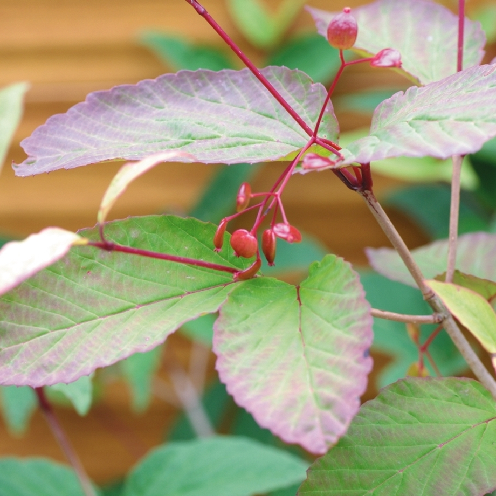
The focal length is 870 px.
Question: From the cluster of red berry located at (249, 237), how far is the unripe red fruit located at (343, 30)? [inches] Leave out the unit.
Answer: 2.0

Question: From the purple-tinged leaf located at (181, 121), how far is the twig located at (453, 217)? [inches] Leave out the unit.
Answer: 3.2

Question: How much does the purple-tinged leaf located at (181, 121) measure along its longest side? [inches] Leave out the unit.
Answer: 3.1

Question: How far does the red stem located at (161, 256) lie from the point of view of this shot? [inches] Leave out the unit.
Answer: 7.5

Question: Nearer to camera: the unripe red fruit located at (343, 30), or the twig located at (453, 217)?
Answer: unripe red fruit

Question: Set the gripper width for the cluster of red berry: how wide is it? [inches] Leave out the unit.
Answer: 0.8

